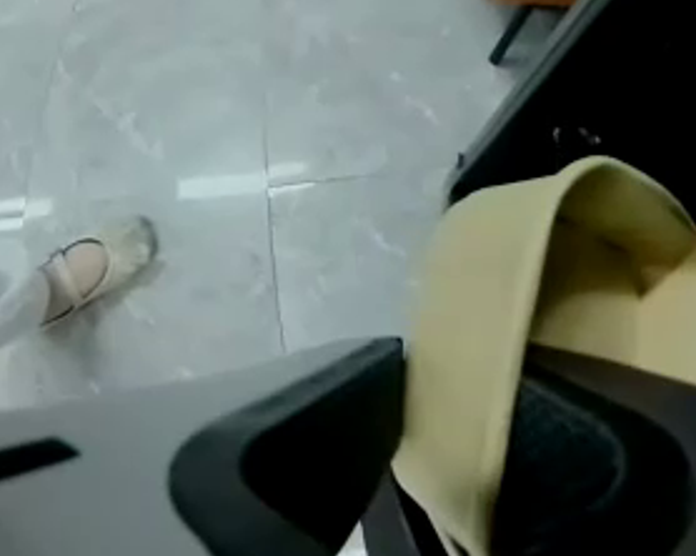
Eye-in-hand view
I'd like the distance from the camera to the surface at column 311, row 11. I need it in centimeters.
54.2 centimeters
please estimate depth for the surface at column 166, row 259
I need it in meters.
0.502 meters
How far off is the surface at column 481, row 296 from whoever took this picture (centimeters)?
9.2 centimeters
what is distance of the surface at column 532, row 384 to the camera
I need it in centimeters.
7.8 centimeters
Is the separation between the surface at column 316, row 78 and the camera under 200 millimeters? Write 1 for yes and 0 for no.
0
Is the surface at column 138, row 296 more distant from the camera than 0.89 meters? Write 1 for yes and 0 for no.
0
